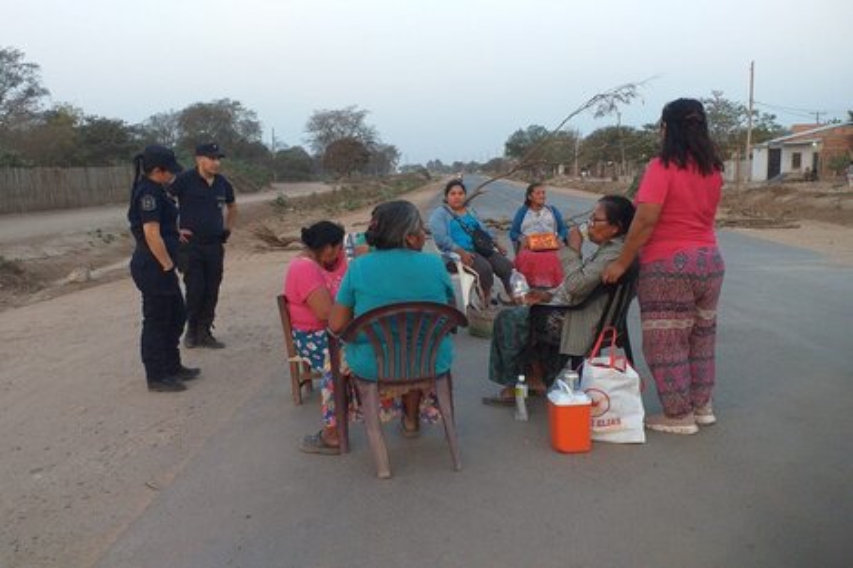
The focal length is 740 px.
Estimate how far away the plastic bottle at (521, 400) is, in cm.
468.4
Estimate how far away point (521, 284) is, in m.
6.566
